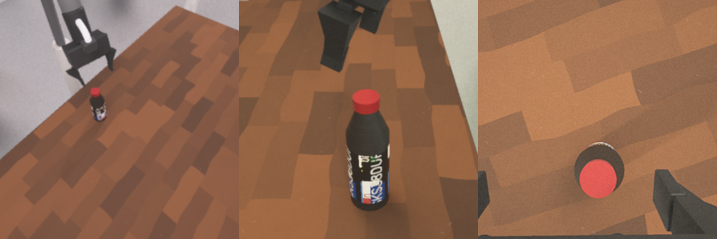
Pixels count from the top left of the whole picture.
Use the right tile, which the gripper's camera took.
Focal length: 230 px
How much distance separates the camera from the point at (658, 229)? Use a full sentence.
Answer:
The distance from the camera to the point at (658, 229) is 33.8 cm.
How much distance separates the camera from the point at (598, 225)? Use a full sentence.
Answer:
The distance from the camera to the point at (598, 225) is 34.0 cm.
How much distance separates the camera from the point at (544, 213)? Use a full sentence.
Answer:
The distance from the camera to the point at (544, 213) is 34.3 cm.
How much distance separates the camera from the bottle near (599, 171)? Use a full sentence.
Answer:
The distance from the camera to the bottle near (599, 171) is 18.7 cm.
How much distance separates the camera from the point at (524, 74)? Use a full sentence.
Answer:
The distance from the camera to the point at (524, 74) is 35.9 cm.
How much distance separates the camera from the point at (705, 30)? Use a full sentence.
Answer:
The distance from the camera to the point at (705, 30) is 35.6 cm.
